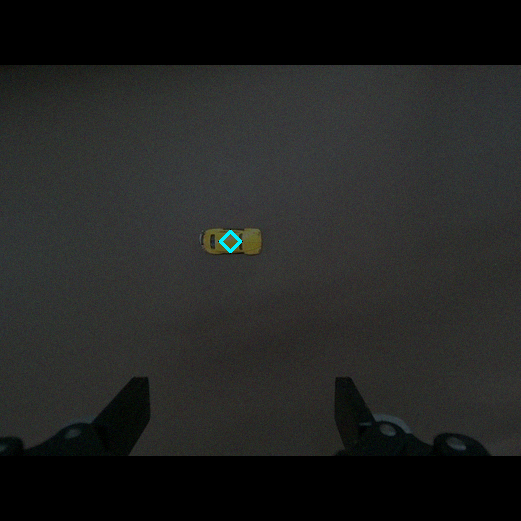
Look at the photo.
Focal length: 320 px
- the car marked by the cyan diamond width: 1.7 in
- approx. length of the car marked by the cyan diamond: 4.5 in
